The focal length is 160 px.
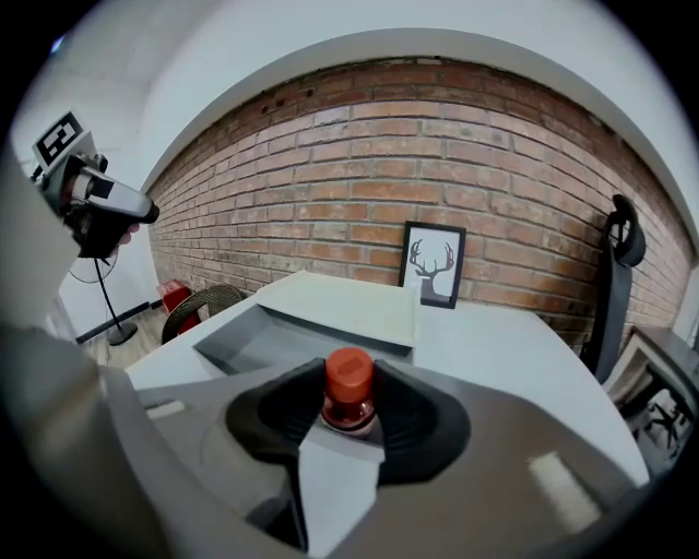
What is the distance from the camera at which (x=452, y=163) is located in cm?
31.8

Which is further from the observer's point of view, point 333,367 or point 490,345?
point 490,345

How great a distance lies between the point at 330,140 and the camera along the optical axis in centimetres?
38.9

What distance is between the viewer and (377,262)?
459 millimetres

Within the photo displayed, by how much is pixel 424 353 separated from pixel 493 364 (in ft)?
0.415

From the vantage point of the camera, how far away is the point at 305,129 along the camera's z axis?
39.5 cm

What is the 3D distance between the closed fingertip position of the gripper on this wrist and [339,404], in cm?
3.6

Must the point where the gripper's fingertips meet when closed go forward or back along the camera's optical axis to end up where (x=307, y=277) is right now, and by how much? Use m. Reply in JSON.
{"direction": "forward", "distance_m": 0.235}

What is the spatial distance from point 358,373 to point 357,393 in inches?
0.55

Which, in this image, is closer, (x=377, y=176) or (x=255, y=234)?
(x=377, y=176)

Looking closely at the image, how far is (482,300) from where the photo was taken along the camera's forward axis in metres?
0.392

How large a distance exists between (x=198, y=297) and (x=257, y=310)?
74.3 cm

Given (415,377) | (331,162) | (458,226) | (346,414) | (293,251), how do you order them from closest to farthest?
(415,377) → (346,414) → (458,226) → (331,162) → (293,251)

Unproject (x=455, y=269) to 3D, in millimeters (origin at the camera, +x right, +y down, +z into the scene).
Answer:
(260, -25, 365)

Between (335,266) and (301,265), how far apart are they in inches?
4.98

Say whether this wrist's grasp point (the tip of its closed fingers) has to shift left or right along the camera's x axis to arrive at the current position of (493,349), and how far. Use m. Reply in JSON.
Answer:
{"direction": "right", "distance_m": 0.276}

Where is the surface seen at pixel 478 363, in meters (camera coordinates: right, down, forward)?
(0.216, 0.141, 0.217)

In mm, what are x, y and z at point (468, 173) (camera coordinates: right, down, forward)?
(290, -262, 313)

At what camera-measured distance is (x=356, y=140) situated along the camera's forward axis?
0.370 m

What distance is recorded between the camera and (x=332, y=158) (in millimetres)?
406

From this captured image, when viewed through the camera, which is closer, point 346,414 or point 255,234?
point 346,414

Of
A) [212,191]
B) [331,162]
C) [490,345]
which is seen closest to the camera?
[490,345]

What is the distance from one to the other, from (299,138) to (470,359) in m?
0.707

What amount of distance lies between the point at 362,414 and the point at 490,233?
474 mm

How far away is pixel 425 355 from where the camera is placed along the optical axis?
0.810 ft

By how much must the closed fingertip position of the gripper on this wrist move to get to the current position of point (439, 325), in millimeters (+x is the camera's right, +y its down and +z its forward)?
(197, 47, 213)

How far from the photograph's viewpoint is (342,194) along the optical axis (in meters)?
0.431
